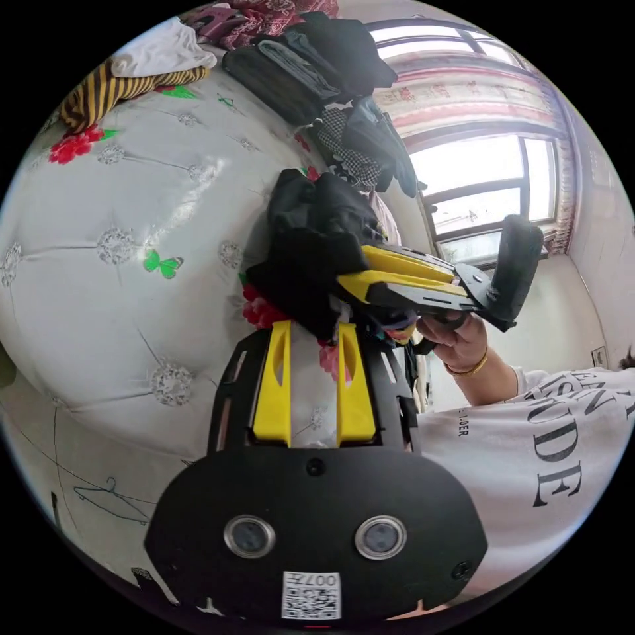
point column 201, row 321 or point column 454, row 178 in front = Point column 201, row 321
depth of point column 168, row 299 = 13.6 centimeters
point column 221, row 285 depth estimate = 18.8 centimeters
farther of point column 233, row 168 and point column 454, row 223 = Point column 454, row 223
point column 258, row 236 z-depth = 24.5 centimeters
